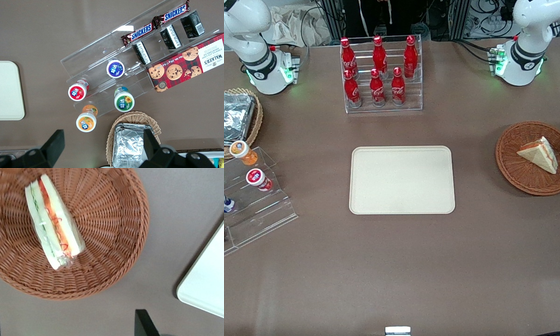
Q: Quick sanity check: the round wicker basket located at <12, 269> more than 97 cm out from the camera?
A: Nope
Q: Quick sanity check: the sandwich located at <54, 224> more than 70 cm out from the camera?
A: Nope
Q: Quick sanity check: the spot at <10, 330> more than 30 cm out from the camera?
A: Yep
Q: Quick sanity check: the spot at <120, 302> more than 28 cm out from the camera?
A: Yep
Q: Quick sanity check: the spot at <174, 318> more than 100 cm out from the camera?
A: Nope
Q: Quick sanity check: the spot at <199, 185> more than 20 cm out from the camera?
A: Yep
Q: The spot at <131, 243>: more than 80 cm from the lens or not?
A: Nope
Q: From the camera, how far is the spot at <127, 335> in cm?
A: 58.8
